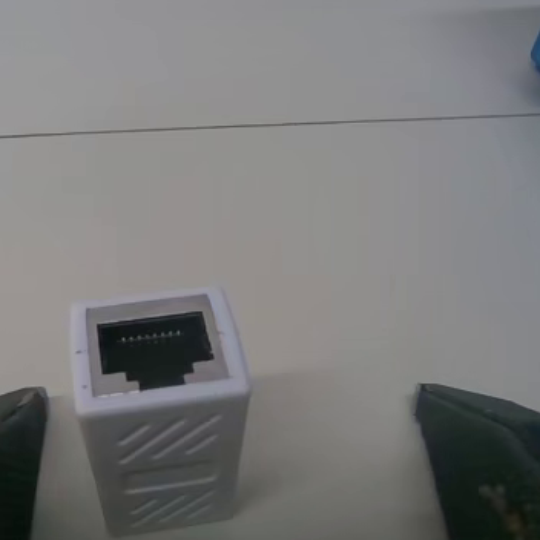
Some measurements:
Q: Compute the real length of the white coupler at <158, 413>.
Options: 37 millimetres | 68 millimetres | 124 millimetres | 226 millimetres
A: 37 millimetres
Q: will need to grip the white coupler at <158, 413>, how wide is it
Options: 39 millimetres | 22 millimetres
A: 22 millimetres
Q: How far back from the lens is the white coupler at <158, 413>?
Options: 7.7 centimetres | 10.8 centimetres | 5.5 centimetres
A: 7.7 centimetres
